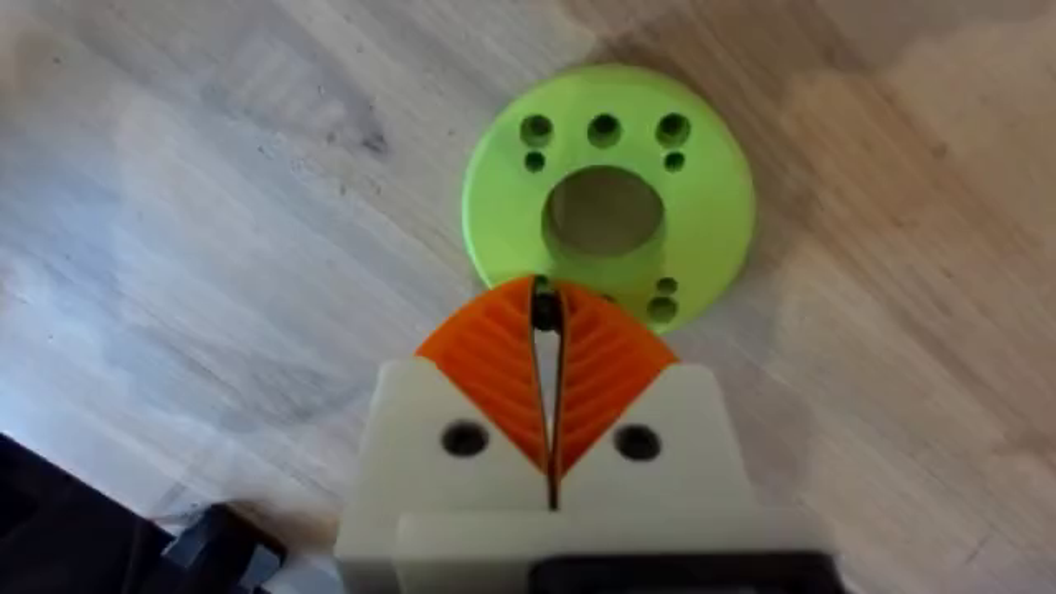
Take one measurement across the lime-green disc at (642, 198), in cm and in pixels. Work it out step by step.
Actual size ≈ 9.3 cm
Opposite edges: (474, 153), (753, 228)
Size in the image = sqrt((753 - 474)^2 + (228 - 153)^2) = 289 px
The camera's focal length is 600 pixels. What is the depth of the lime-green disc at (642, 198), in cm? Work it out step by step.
Depth = focal length * actual size / size in the image = 600 * 9.3 / 289 = 19.3 cm
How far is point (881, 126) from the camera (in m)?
0.183
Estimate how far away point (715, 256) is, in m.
0.199
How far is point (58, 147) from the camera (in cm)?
21.9
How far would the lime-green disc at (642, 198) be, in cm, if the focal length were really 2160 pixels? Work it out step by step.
Depth = focal length * actual size / size in the image = 2160 * 9.3 / 289 = 69.5 cm
